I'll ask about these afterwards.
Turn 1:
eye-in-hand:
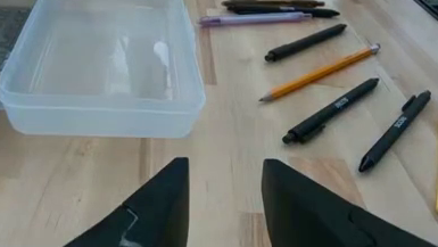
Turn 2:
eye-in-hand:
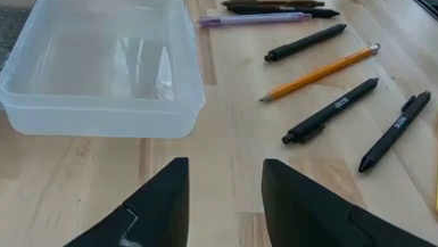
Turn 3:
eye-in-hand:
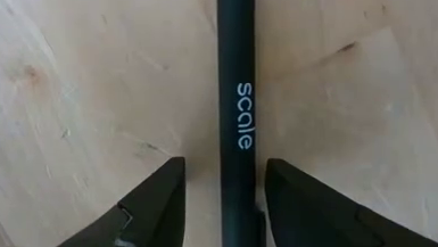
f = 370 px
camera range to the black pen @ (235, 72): 10.2 centimeters
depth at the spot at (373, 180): 11.5 centimeters
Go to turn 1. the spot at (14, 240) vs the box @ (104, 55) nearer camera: The spot at (14, 240)
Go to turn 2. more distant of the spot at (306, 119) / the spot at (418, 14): The spot at (418, 14)
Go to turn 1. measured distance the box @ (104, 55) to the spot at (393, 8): 42.2 centimeters
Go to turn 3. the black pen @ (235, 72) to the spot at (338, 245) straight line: 5.3 centimeters
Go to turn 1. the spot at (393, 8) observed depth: 53.9 centimeters
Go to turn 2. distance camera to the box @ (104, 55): 33.5 centimeters
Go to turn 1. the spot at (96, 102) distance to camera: 24.1 centimeters
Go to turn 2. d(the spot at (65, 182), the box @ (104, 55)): 14.5 centimeters
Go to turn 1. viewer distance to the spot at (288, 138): 29.3 centimeters
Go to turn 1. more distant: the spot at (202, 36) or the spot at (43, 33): The spot at (202, 36)
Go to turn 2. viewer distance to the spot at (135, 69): 32.6 centimeters
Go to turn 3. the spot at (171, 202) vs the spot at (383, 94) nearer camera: The spot at (171, 202)
